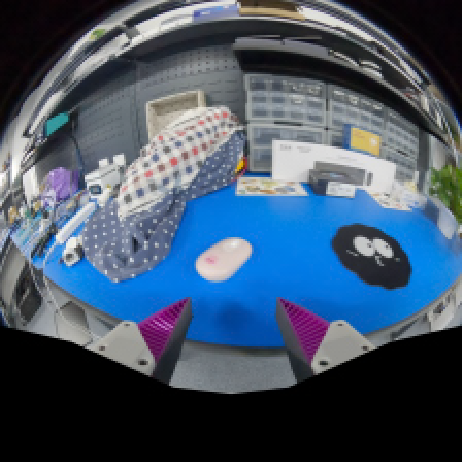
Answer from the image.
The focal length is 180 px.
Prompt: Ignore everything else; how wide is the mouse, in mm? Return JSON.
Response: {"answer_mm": 52}

